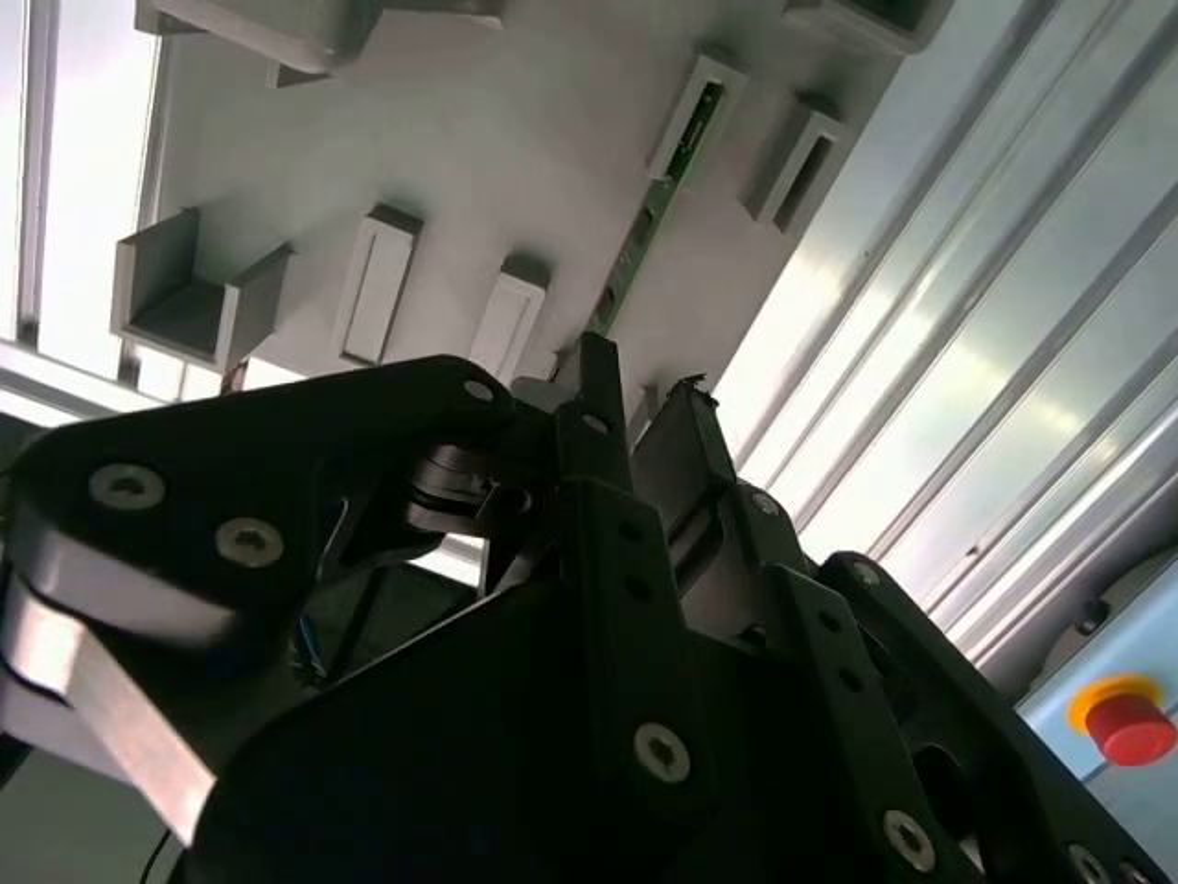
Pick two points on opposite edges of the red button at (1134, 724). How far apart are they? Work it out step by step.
Physical size ≈ 2.8 cm
Edge pixels: (1104, 755), (1154, 706)
Size in pixels = √((1154 - 1104)² + (755 - 706)²) = 70 px
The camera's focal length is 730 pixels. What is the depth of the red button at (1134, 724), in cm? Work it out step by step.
Distance = focal length × physical size / size in pixels = 730 × 2.8 / 70 = 29.2 cm
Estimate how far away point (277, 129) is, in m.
0.234
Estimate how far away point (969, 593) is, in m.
0.330
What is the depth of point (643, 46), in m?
0.218
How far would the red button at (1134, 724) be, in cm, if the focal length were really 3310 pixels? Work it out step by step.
Distance = focal length × physical size / size in pixels = 3310 × 2.8 / 70 = 132.4 cm
